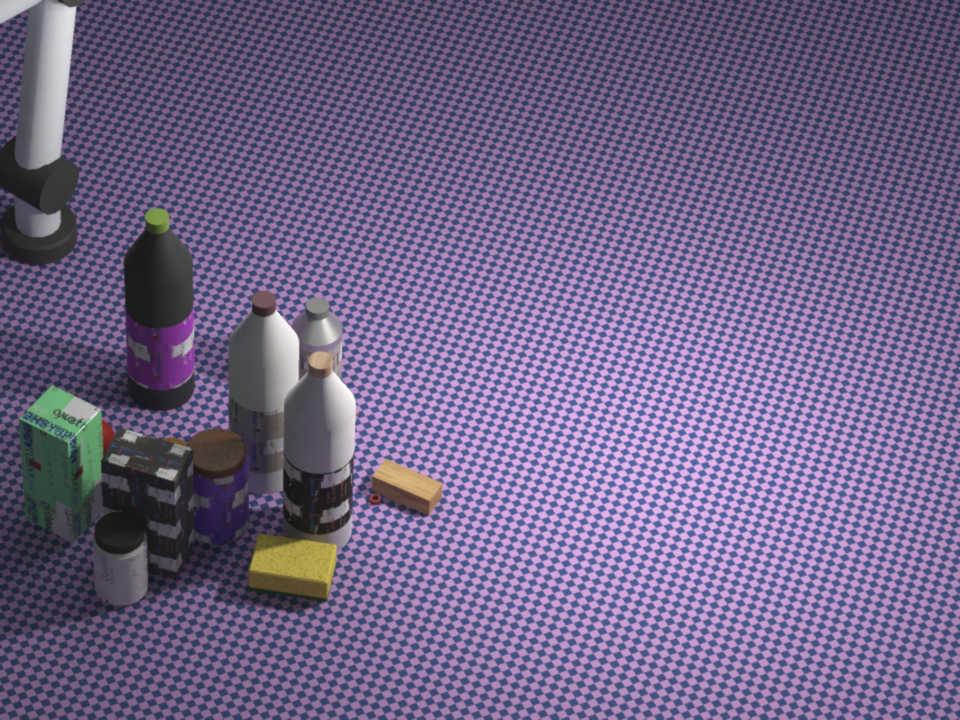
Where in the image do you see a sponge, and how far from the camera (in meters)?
(292, 567), 4.388 meters

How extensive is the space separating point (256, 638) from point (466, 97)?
1050 mm

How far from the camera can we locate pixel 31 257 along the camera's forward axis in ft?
15.670

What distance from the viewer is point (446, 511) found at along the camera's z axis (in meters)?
4.516

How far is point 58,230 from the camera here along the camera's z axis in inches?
188.57

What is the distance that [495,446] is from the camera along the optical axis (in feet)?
15.087

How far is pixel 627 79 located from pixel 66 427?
117.4 cm

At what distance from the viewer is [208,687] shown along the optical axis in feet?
14.101

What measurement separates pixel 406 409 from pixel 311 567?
1.098 feet

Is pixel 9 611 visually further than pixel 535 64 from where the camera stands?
No

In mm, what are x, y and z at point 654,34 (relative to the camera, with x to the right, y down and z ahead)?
(257, -480, 5187)

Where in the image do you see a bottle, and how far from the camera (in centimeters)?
[319, 456], 432.0 centimeters

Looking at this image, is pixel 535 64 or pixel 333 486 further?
pixel 535 64

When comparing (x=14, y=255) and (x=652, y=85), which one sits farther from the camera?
(x=652, y=85)

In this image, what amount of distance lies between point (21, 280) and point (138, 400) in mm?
284

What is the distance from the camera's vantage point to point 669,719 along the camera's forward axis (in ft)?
14.100

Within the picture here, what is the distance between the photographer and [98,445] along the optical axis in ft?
14.417

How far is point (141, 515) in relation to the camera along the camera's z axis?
434.5 centimetres

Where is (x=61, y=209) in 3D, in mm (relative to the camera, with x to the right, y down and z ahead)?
(-574, -206, 4819)
